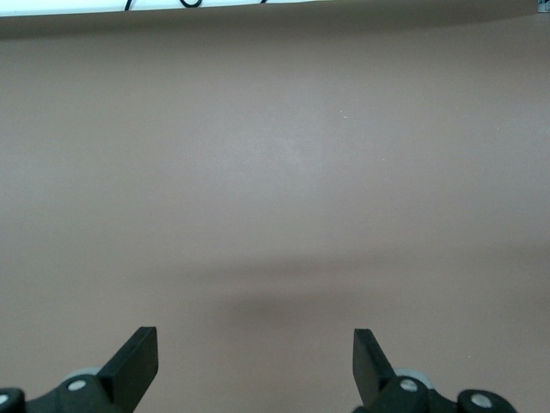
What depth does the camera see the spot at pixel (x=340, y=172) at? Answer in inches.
21.9 in.

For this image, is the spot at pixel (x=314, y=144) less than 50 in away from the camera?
Yep.

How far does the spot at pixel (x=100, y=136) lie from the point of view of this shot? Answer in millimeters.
560 mm.

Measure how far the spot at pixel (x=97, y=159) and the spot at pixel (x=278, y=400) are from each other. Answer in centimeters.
51.7 cm.

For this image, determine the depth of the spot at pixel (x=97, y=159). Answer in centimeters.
56.1 cm.

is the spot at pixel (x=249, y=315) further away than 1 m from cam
Nope.

